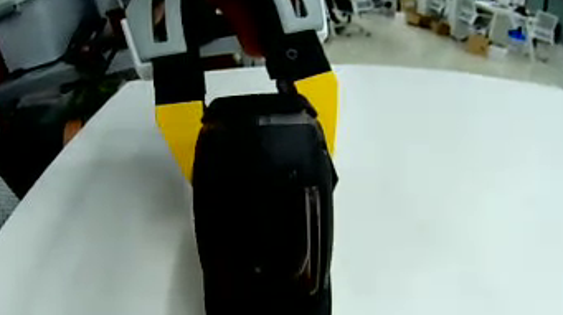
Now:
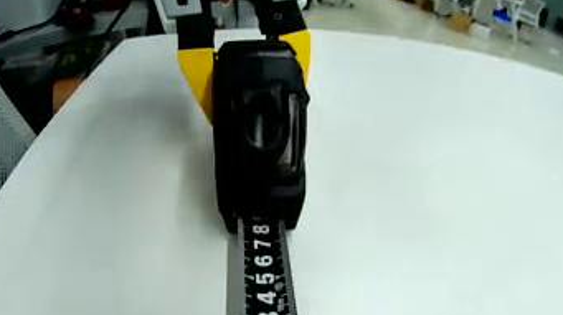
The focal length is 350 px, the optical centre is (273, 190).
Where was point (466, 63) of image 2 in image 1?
[500, 94]
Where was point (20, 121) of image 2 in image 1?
[0, 183]
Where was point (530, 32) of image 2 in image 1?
[546, 48]
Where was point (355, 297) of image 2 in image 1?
out of view
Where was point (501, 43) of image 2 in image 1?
[518, 63]
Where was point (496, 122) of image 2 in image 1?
[543, 165]
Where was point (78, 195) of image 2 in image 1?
[51, 286]
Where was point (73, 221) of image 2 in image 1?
out of view
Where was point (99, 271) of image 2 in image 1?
out of view
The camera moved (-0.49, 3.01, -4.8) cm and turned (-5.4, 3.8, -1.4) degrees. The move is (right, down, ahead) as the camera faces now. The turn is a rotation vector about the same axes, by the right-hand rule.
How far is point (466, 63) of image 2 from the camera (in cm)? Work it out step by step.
In image 1: (500, 94)
Lens distortion: too large to triangulate
Depth by eye ≈ 44.0 cm
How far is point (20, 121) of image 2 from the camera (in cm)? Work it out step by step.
In image 1: (0, 183)
Lens distortion: too large to triangulate
Depth by eye ≈ 26.2 cm
